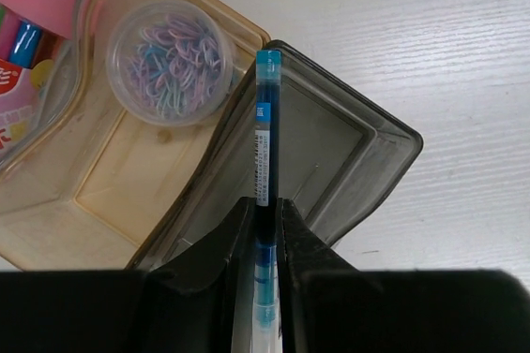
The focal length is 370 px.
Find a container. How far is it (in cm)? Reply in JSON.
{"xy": [171, 52], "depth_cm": 17.6}
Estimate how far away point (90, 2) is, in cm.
16.1
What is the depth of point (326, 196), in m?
0.23
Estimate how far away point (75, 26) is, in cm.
16.6
